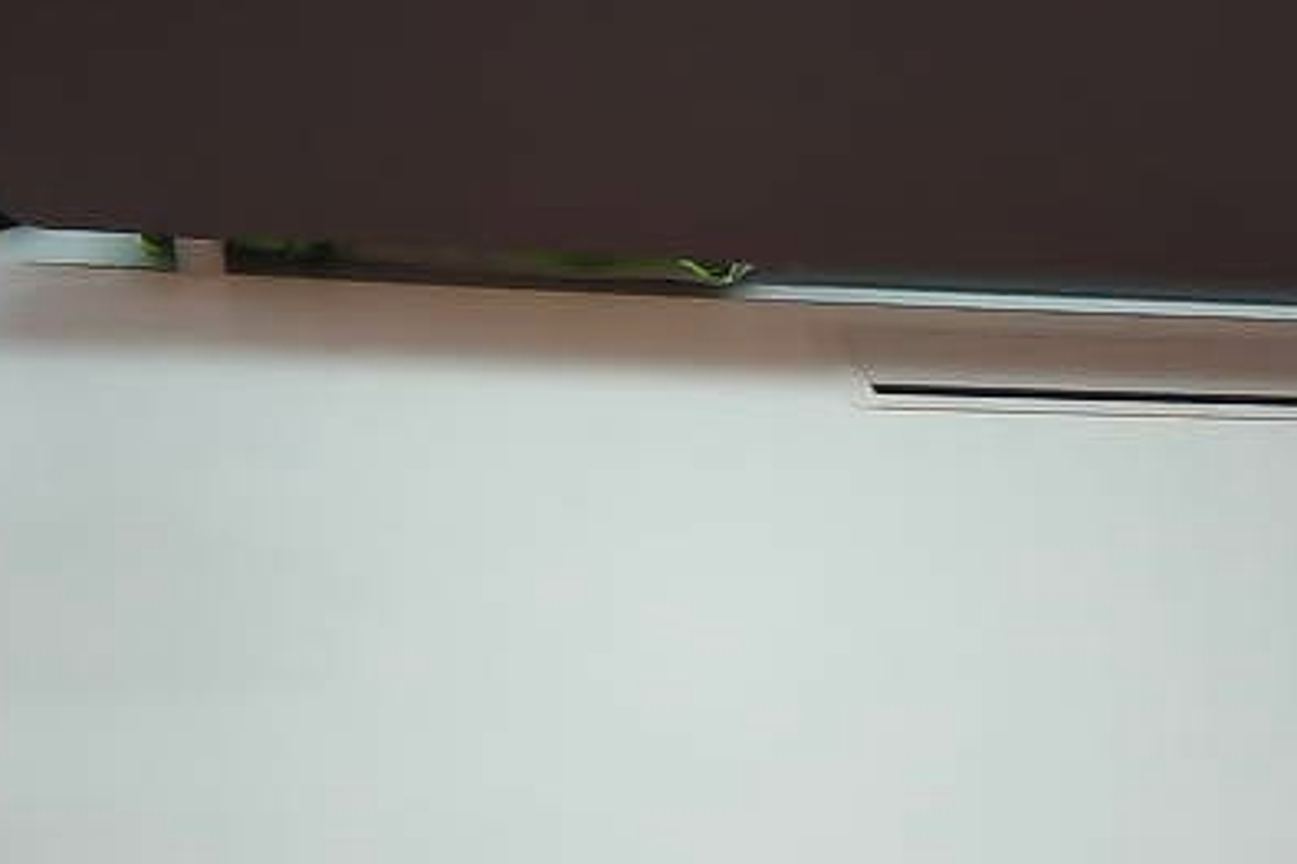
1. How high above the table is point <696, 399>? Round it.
~0 cm
